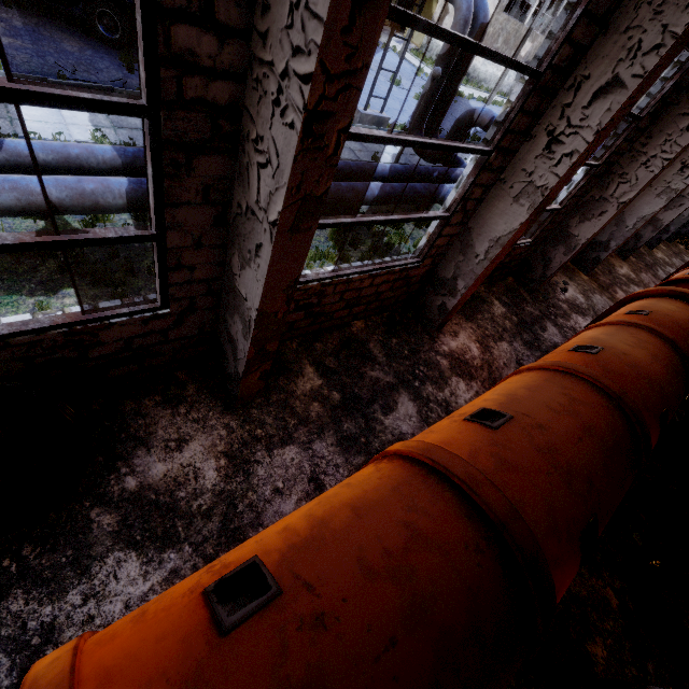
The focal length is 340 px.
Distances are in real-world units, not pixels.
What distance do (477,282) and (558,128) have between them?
8.54 ft

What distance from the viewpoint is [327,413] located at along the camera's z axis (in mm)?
5477

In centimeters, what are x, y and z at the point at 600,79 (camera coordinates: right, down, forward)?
(326, -339, 439)

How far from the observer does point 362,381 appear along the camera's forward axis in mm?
6121

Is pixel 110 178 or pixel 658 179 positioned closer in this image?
pixel 110 178

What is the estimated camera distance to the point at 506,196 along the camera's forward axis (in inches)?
222

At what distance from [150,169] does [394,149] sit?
14940 millimetres

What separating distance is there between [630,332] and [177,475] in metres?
7.81

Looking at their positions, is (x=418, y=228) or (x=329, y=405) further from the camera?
(x=418, y=228)

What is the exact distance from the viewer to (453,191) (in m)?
5.69

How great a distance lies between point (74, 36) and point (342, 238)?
11.7 metres

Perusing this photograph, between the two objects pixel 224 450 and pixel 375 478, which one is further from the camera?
pixel 224 450

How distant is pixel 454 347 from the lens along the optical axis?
7.61 m

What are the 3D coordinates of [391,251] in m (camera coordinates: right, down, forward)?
(1.35, -2.68, 9.91)

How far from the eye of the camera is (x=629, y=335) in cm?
619

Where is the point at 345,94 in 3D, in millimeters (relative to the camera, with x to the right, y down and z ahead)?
(3, -1615, 2223)

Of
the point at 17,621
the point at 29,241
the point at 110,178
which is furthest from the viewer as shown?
the point at 110,178

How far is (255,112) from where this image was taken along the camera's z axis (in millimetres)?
2602

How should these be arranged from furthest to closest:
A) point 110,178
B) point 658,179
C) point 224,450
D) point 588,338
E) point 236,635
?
point 658,179
point 588,338
point 110,178
point 224,450
point 236,635

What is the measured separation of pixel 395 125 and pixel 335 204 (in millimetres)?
11067

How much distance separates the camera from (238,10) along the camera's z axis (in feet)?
7.36

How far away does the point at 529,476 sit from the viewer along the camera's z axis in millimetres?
3271

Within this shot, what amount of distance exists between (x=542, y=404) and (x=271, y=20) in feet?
14.6
